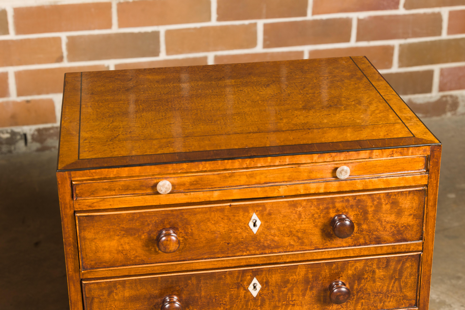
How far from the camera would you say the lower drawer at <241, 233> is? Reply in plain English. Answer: Roughly 1.22 meters from the viewpoint.
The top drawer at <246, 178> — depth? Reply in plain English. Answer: It's about 1.18 meters away.
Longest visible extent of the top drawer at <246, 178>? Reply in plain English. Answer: close to 0.52 meters
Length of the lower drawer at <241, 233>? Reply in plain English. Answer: That's around 0.52 meters.
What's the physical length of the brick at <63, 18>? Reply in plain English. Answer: 0.23 meters end to end.
